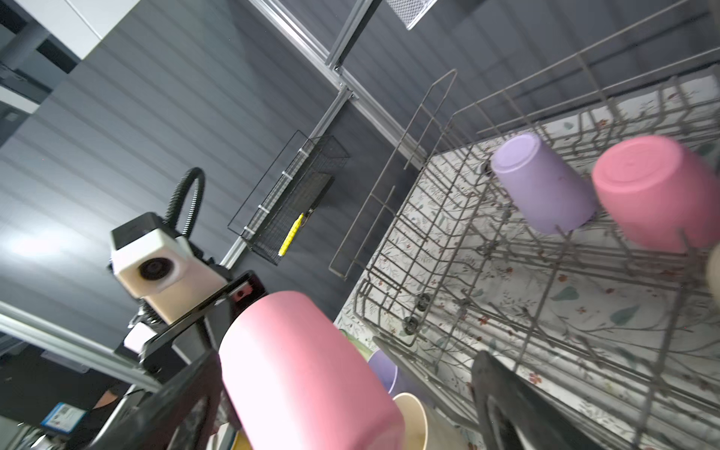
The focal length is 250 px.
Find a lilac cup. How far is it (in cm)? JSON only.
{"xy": [553, 197], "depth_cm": 32.6}
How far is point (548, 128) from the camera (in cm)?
54.2
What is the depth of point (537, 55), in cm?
49.7
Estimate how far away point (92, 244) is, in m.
0.65
